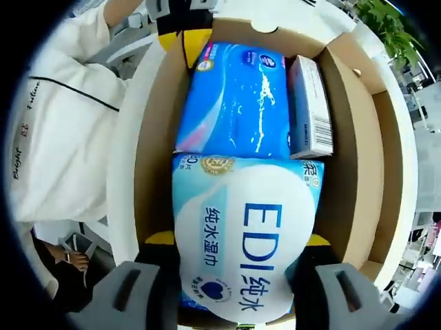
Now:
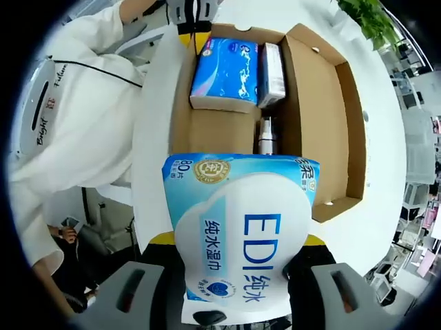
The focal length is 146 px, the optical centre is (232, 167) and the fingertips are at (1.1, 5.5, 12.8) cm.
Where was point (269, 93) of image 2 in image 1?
[310, 149]
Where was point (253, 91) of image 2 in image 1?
[285, 141]
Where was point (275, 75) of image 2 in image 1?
[318, 114]
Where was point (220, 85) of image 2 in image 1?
[228, 130]
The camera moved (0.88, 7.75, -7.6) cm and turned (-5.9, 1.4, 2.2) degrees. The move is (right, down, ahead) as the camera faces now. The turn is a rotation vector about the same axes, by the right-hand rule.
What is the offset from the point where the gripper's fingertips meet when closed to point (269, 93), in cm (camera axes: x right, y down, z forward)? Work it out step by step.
Match in image 1: (310, 149)
Lens distortion: too large to triangulate
Depth ~ 18.7 cm
Right of the camera ~ 5.3 cm
Down from the camera ~ -10.7 cm
Offset = (right, down, depth) - fingertips = (5.3, -10.7, 18.7) - (1.1, 5.5, 12.8) = (4.2, -16.2, 5.9) cm
Between the fingers? no
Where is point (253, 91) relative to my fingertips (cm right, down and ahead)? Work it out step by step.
Match in image 1: (285, 141)
Lens distortion: too large to triangulate
Depth ~ 19.0 cm
Right of the camera ~ 3.0 cm
Down from the camera ~ -11.2 cm
Offset = (right, down, depth) - fingertips = (3.0, -11.2, 19.0) - (1.1, 5.5, 12.8) = (1.9, -16.7, 6.2) cm
Between the fingers? no
